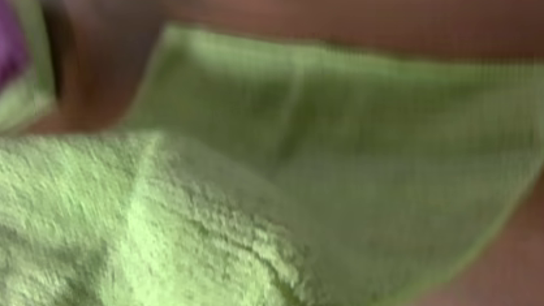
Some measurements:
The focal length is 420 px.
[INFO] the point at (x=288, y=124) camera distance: 27.7 cm
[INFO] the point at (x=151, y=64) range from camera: 36.3 cm
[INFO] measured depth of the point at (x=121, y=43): 38.8 cm
